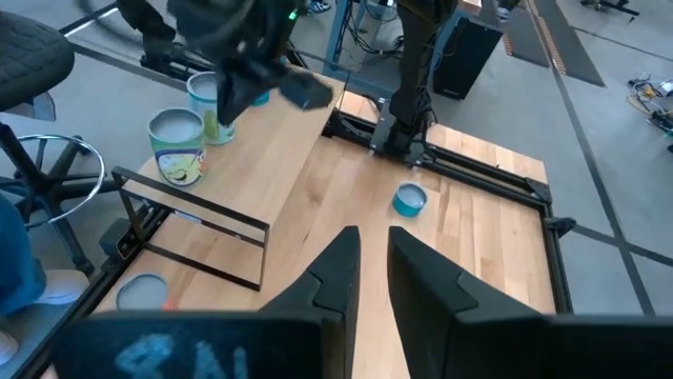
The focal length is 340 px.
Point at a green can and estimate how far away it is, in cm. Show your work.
Position in the image: (176, 124)
Edges: (152, 150), (204, 145)
Apparent span = √((204 - 152)² + (150 - 145)²) = 52 px
True span ≈ 5.9 cm
Distance from the camera = focal length × true span / apparent span = 340 × 5.9 / 52 = 38.6 cm
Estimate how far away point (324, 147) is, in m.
0.772
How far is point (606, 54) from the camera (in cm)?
404.0
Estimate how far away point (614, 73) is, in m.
3.712
